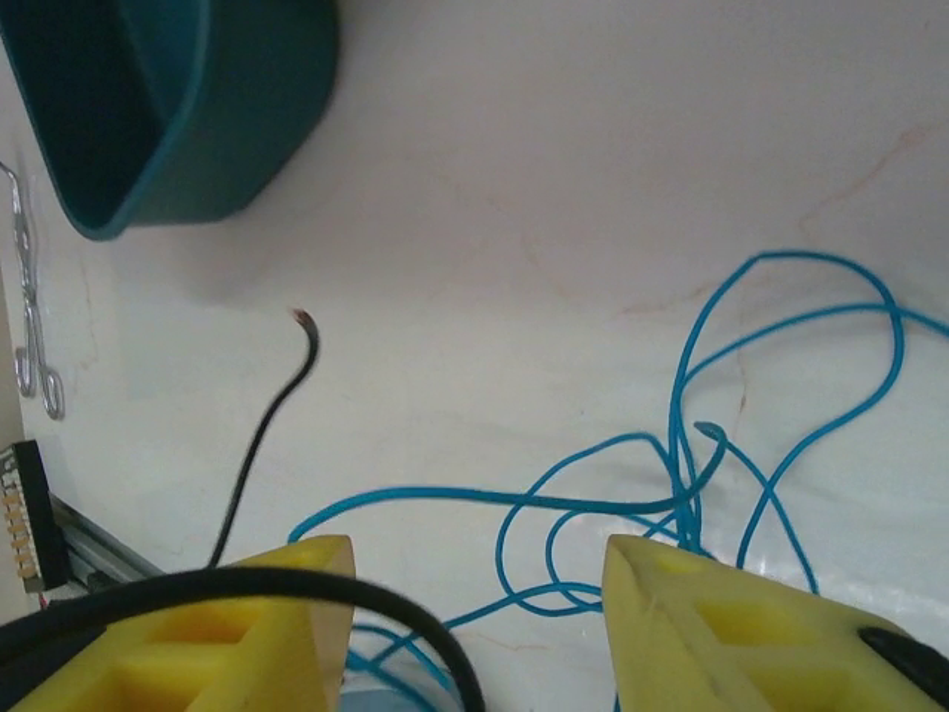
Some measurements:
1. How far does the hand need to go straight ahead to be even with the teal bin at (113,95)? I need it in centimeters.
About 27.1 cm
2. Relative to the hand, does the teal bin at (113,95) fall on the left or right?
Left
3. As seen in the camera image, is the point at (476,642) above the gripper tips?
No
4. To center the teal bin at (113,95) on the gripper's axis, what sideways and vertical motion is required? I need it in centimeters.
19.8 cm to the left / 5.8 cm up
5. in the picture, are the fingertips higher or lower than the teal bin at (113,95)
Lower
